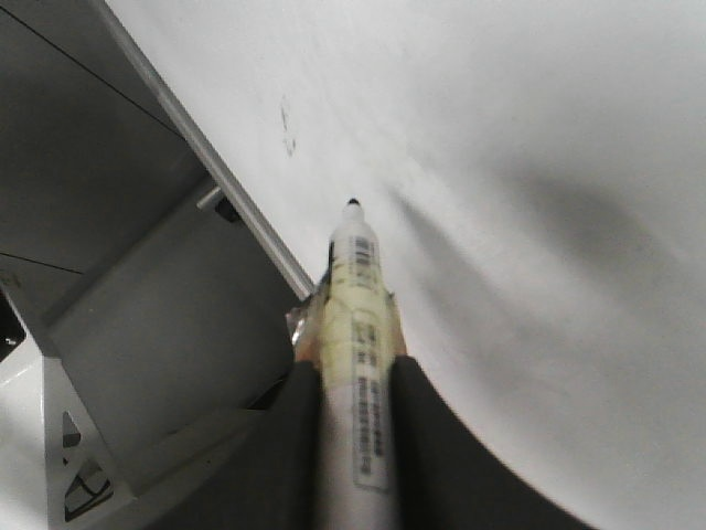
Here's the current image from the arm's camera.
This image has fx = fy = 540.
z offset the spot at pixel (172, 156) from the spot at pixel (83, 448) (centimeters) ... 66.5
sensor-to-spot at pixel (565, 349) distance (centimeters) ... 17.4
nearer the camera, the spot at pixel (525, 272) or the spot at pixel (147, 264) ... spot at pixel (525, 272)
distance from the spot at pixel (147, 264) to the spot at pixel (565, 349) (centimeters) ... 136.9
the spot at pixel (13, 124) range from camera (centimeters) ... 93.6
